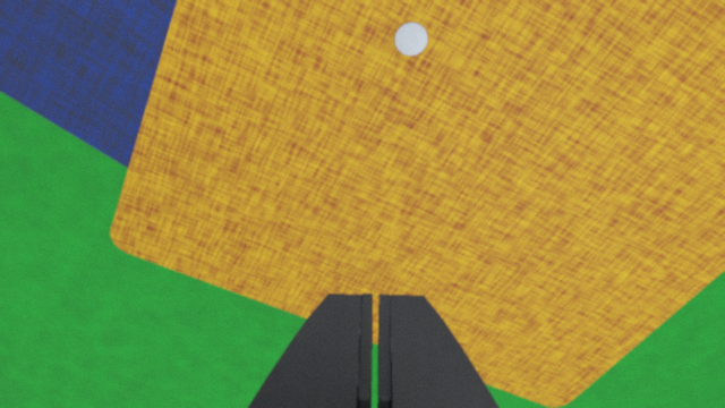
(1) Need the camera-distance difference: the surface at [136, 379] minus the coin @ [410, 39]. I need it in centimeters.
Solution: 130.6
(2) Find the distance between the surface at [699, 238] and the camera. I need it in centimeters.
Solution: 39.9
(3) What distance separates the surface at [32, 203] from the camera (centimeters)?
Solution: 127.0
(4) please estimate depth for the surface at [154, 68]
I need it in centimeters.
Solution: 33.6
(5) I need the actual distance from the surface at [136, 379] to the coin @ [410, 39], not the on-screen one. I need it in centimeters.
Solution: 162.7
